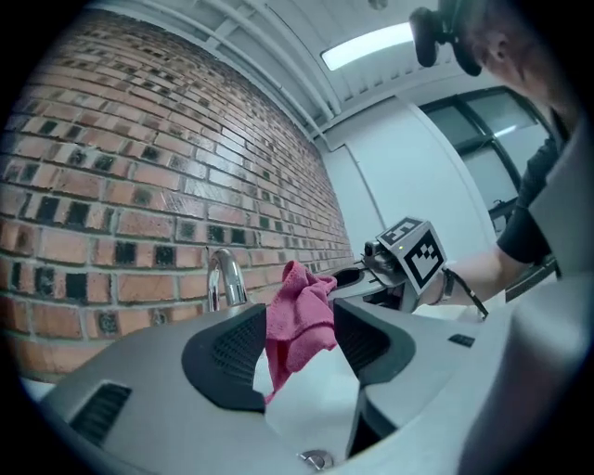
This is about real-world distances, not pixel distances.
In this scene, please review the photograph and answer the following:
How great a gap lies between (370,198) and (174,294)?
164.9cm

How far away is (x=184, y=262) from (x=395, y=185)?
1705 millimetres

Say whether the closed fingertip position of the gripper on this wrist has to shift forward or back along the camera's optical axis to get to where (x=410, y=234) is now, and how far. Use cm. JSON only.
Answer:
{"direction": "forward", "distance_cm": 2.8}

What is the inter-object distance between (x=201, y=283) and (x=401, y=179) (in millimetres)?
1741

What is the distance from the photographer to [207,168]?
1.136 feet

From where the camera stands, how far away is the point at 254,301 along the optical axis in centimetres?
36.0

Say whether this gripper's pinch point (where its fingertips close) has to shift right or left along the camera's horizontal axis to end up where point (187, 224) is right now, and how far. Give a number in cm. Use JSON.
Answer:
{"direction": "left", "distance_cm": 26.4}

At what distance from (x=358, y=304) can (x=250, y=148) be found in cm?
68.0

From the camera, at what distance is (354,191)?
149.8 centimetres

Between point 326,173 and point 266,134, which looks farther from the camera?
point 326,173

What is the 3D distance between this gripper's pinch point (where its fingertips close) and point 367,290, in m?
0.081

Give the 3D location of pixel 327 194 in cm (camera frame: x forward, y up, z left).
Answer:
(131.6, 41.1, -27.6)

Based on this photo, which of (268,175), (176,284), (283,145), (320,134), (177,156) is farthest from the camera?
(320,134)

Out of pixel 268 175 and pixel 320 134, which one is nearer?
pixel 268 175

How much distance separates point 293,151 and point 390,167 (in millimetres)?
1090

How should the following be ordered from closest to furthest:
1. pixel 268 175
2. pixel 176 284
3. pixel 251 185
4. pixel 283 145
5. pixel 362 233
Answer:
1. pixel 176 284
2. pixel 251 185
3. pixel 268 175
4. pixel 283 145
5. pixel 362 233

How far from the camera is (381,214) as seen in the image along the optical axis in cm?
130.0

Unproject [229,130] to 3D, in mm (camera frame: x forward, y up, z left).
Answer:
(458, 437, 285)

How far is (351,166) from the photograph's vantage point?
1.537 meters

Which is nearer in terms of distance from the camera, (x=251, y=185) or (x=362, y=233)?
(x=251, y=185)

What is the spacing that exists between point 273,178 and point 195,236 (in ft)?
1.479

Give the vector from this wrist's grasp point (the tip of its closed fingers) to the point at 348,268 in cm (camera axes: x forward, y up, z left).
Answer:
(10.1, 0.2, -7.1)

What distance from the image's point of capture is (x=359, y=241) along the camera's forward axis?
1.421 meters

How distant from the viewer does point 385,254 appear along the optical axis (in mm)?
175

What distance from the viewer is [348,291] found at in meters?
0.159

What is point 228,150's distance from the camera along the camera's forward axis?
0.432 metres

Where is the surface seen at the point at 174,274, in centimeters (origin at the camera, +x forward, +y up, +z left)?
(22.1, -7.6, 25.1)
